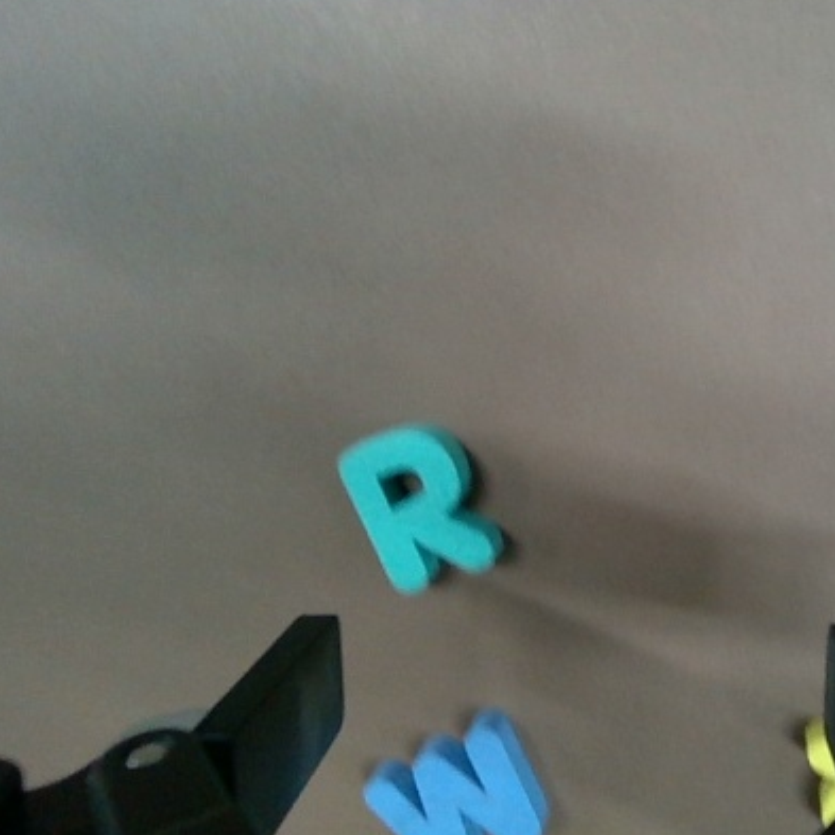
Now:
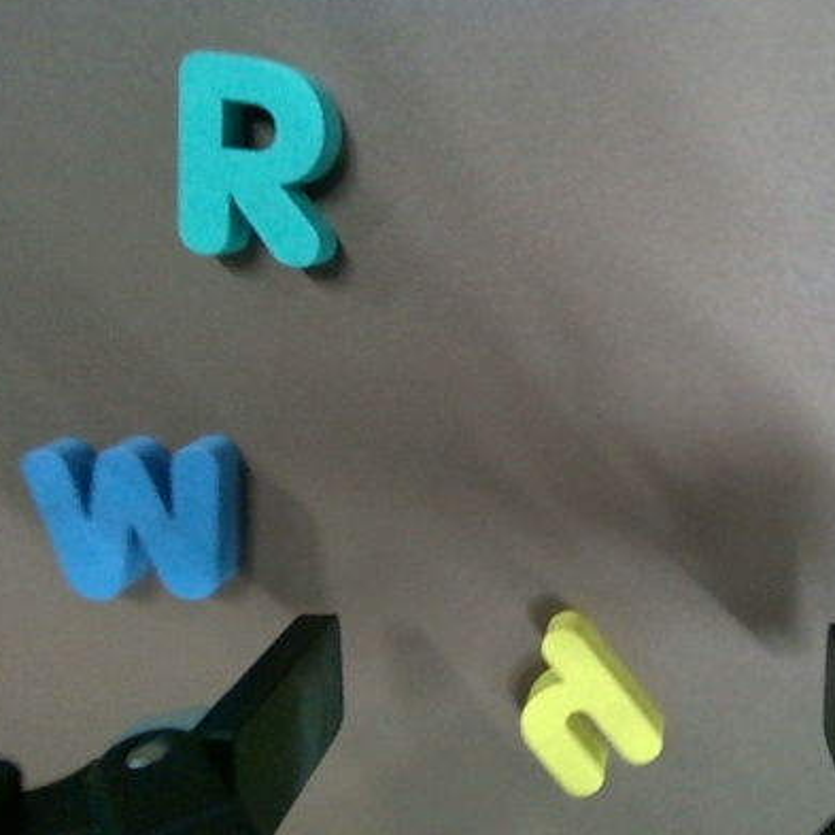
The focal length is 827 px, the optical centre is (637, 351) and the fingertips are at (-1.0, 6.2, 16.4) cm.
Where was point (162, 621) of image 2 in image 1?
out of view
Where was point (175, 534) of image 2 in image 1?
[492, 803]
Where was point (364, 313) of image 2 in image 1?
[543, 571]
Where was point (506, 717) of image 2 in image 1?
[802, 825]
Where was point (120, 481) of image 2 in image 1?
[435, 780]
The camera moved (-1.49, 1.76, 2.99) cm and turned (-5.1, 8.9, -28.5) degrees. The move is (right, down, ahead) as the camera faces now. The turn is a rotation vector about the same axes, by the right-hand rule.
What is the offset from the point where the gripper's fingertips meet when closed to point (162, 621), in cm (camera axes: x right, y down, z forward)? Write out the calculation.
Same point in image 1: out of view, so can't triangulate
Depth by eye ~ 16.8 cm
Right of the camera ~ -9.8 cm
Down from the camera ~ 5.6 cm
Offset = (right, down, depth) - fingertips = (-9.8, 5.6, 16.8) - (-1.0, 6.2, 16.4) = (-8.8, -0.6, 0.4) cm
If I closed now, would that point be between the fingertips? no
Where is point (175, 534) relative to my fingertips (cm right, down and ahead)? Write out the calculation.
Same point in image 1: (492, 803)
Lens distortion: small
With the camera's turn undone = (492, 803) rotated by (5.1, -8.9, 28.5) degrees = (180, 582)
Parallax in y = 582 - 534 = 48 px
Pixels from centre = 582 - 351 = 231 px
Depth = (focal length * move down - pixels from centre * move ahead) / parallax = (827 * 1.76 - 231 * 2.99) / 48 = (1455.52 - 690.69) / 48 = 764.83 / 48 = 15.9 cm
Right of the camera = (x - centre x) * depth / focal length = (175 - 637) * 15.9 / 827 = -8.9 cm
Down from the camera = (y - centre y) * depth / focal length = (534 - 351) * 15.9 / 827 = 3.5 cm
Offset = (right, down, depth) - fingertips = (-8.9, 3.5, 15.9) - (-1.0, 6.2, 16.4) = (-7.9, -2.7, -0.5) cm
If I closed now, would that point be between the fingertips? no
